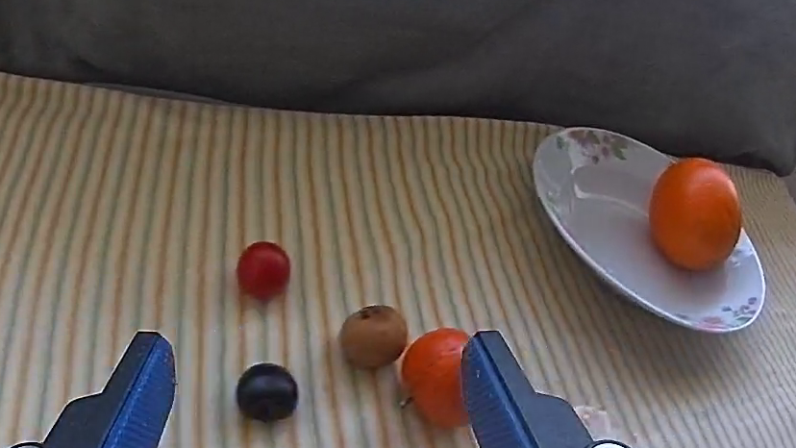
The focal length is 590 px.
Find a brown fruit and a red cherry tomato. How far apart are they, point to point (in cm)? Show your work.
Brown fruit: at (372, 337), depth ≈ 23.4 cm
Red cherry tomato: at (263, 270), depth ≈ 25.5 cm
Difference across the image ≈ 5.2 cm
Depth difference = 25.5 - 23.4 = 2.1 cm
Distance = √(difference across the image² + depth difference²) = √(5.2² + 2.1²) = 5.6 cm
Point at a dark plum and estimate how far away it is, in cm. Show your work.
Pixel: (268, 393)
Edges: (236, 393), (298, 393)
Size in pixels = 298 - 236 = 62 px
Physical size ≈ 2.3 cm
Depth = focal length · physical size / size in pixels = 590 · 2.3 / 62 = 21.9 cm
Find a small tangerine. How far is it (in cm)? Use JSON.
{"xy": [435, 376], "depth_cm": 21.5}
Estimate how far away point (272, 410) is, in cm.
21.2
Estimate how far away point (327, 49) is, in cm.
34.6
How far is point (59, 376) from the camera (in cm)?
21.0
